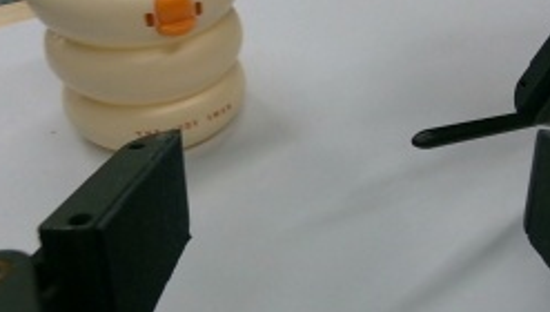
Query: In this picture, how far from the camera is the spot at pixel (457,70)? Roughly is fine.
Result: about 33 cm
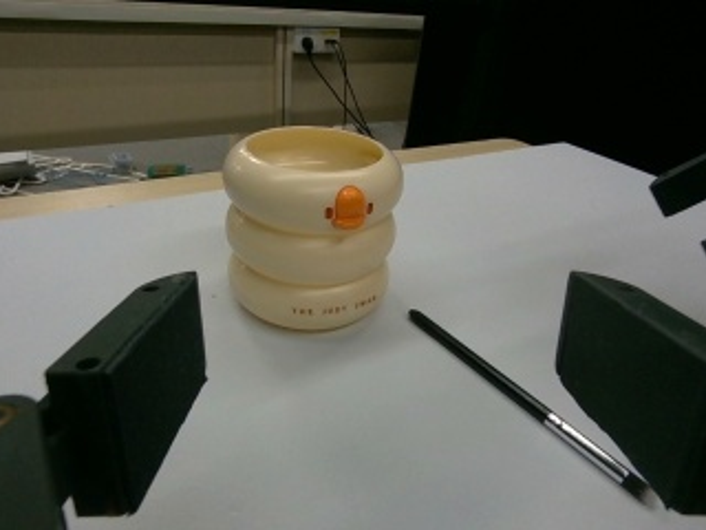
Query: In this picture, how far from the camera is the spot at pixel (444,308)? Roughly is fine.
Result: about 31 cm
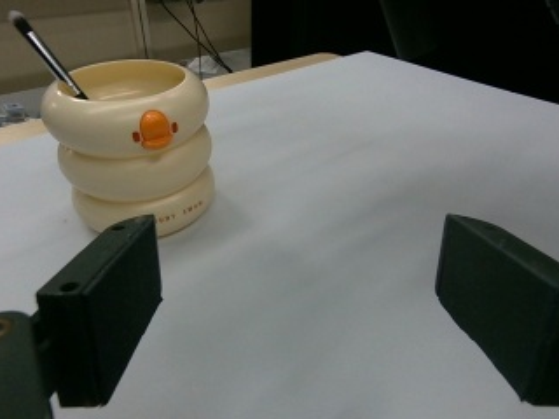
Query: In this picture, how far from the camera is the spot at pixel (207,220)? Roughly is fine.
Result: about 28 cm
